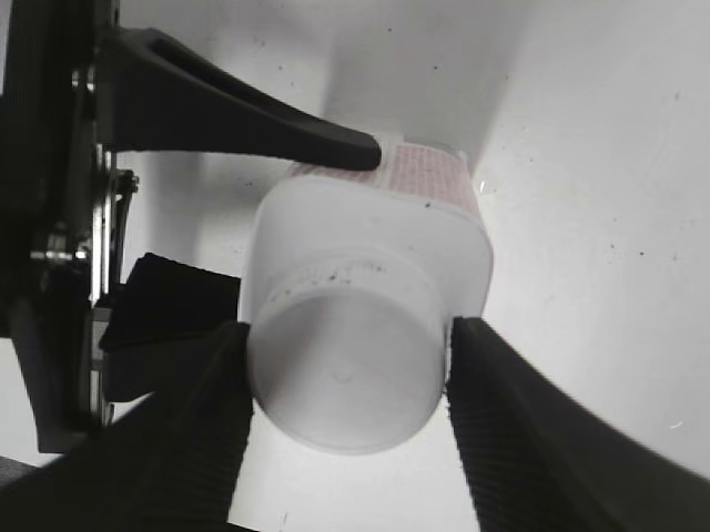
- Measure how far the white screw cap is from the gripper's fingertips. Report lengths in centimeters. Number only.
= 1.9
